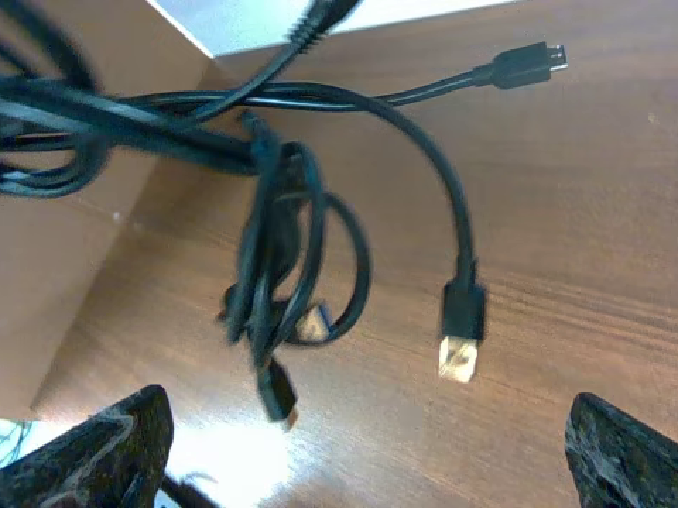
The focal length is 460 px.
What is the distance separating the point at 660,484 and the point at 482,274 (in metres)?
0.42

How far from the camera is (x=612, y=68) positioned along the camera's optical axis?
0.47 m

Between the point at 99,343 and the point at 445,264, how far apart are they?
656 mm

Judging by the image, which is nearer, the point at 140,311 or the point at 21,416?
the point at 140,311

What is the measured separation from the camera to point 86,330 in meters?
0.89

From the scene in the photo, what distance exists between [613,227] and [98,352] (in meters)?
0.82

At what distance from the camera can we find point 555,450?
14.50 inches

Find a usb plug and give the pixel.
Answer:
(459, 346)

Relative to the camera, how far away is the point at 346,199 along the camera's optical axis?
62.9 centimetres

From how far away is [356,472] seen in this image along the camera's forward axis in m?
0.47

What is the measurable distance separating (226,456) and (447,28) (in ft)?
2.13

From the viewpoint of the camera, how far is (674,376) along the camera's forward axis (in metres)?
0.34

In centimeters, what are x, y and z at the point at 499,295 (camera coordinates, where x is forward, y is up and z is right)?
(45.0, -4.2, 16.1)

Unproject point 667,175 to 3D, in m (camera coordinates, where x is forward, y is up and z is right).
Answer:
(0.399, 0.073, 0.304)

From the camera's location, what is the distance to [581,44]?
50.8 cm

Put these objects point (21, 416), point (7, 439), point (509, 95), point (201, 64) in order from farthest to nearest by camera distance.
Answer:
1. point (7, 439)
2. point (201, 64)
3. point (21, 416)
4. point (509, 95)

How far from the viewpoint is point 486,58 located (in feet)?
1.92

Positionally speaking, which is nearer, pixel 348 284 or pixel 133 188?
pixel 348 284
